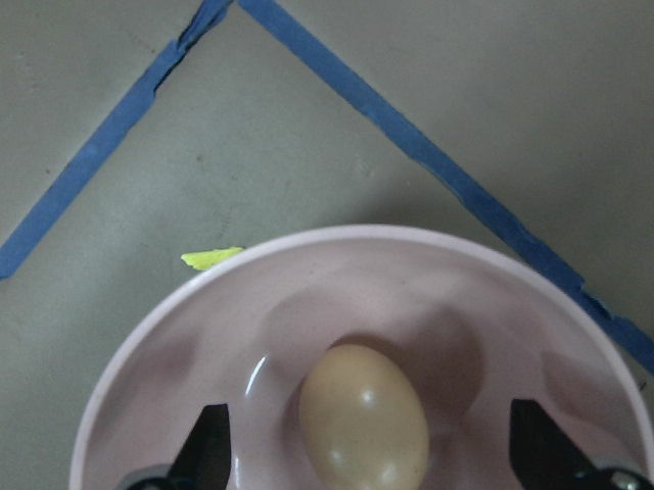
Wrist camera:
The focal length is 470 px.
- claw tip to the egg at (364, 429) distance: 0.7cm
